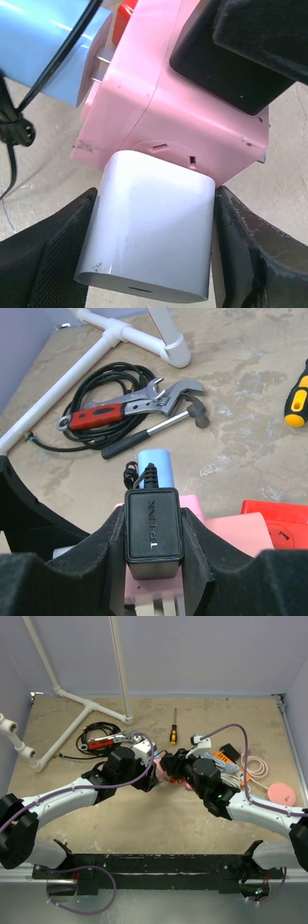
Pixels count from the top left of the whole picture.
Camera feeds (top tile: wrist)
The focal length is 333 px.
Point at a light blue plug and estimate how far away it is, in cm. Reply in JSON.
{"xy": [32, 26], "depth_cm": 11.2}
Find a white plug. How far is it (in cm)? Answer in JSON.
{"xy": [149, 234], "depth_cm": 10.7}
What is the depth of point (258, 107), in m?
0.110
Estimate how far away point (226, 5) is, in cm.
7.6
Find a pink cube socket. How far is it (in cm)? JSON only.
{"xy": [167, 103], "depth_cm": 10.5}
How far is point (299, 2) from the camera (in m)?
0.069
